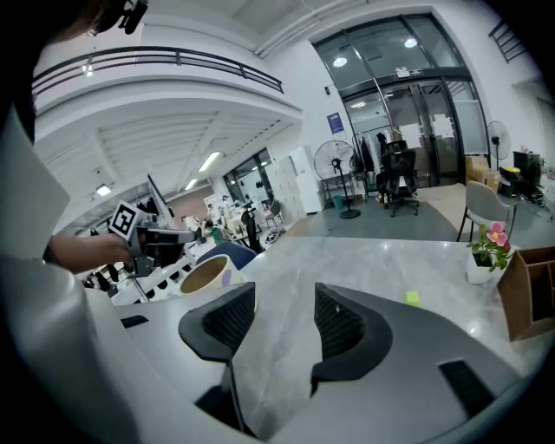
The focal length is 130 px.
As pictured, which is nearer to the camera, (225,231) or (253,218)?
(253,218)

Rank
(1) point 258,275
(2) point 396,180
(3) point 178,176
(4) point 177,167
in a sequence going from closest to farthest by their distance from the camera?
(1) point 258,275, (2) point 396,180, (4) point 177,167, (3) point 178,176

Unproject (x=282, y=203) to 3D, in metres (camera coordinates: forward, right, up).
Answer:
(3.946, -0.064, 0.554)

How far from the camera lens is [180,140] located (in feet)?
6.687

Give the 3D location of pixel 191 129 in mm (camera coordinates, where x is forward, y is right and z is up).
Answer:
(1891, -1786, 1764)

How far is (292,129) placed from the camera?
10.296ft

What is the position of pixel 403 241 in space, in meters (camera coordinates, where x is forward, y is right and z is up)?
(0.398, 0.457, -0.077)

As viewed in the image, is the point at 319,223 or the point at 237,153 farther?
the point at 237,153

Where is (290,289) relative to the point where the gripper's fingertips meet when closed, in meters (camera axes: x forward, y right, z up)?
(0.321, 0.027, -0.183)

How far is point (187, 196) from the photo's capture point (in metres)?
4.719

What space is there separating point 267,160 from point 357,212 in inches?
141.16

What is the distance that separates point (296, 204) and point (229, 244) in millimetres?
2926

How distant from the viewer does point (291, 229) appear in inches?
127.81

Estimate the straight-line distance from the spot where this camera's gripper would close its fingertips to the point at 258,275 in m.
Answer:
0.499

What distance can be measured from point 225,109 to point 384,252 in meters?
2.455

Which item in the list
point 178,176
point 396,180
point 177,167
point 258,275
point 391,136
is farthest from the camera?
point 178,176

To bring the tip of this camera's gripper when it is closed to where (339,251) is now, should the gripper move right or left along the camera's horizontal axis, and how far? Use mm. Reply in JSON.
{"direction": "right", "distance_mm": 234}

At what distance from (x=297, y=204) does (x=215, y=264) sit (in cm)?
334.5

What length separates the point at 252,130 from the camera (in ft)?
10.403

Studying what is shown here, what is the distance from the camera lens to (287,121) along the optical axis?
9.076 feet

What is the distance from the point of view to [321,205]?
127.02 inches

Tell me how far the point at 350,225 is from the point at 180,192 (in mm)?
6071

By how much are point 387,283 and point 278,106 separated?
3160 millimetres

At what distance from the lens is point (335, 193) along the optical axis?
10.750 ft

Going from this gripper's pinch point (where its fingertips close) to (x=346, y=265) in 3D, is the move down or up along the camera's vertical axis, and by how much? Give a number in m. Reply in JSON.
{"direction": "down", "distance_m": 0.105}

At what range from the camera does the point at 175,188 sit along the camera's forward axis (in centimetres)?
436.5

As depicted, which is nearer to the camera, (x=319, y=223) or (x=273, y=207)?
(x=319, y=223)
